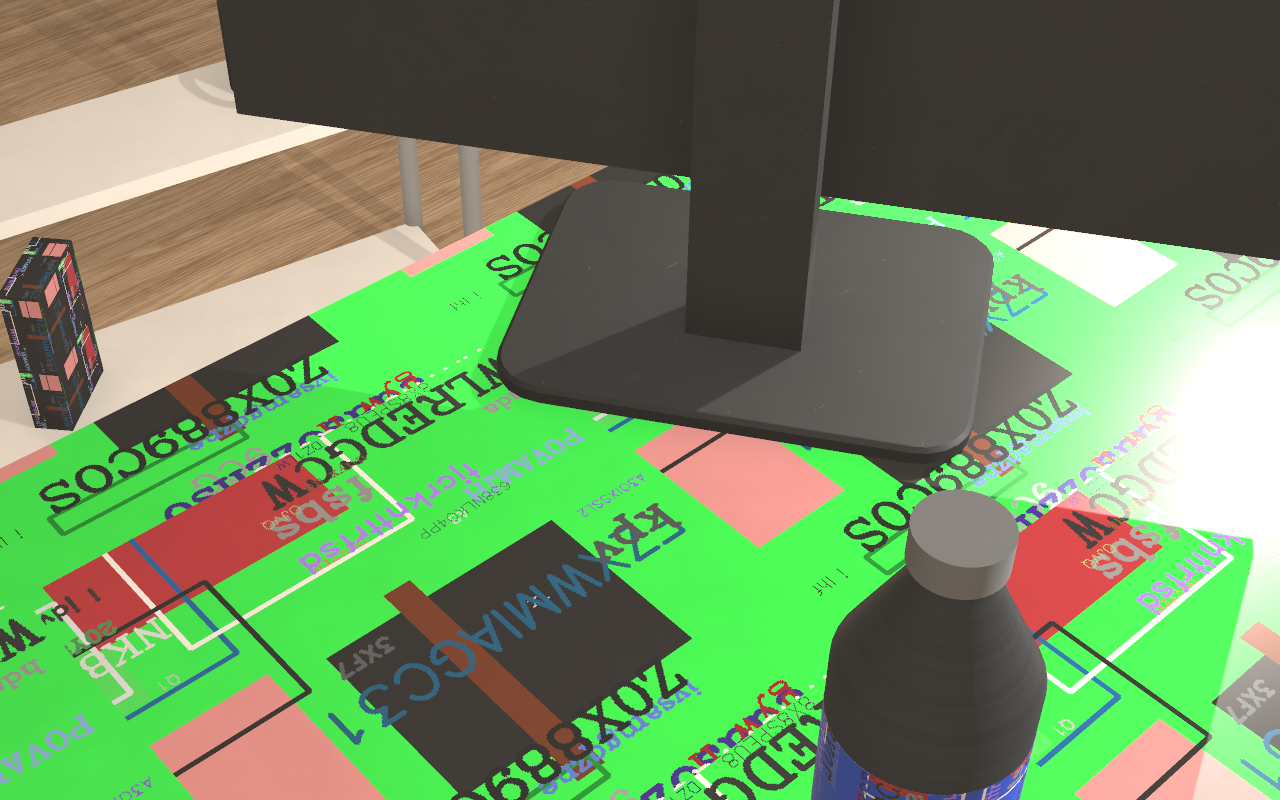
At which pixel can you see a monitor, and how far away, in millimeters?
[763, 159], 773 millimeters

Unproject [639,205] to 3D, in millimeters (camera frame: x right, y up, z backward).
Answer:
(0, 99, -923)

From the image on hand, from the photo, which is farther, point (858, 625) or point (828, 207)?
point (828, 207)

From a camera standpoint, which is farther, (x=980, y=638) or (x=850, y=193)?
(x=850, y=193)

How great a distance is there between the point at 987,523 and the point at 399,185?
1.708 m

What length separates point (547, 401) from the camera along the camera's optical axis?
0.820m

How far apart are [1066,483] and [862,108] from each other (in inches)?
7.33

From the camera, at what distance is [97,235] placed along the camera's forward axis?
2058 mm

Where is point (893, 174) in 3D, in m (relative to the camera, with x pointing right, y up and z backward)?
(0.112, 0.099, -0.795)

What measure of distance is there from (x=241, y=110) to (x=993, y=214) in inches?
13.91

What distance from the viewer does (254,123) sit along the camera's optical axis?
1716mm

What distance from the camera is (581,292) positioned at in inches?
34.21

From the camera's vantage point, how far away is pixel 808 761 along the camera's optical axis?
67.7 cm

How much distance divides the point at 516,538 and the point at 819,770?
232 mm

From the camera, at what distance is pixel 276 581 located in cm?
74.1

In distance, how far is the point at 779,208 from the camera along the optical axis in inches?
31.03

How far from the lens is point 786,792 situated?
0.666 m
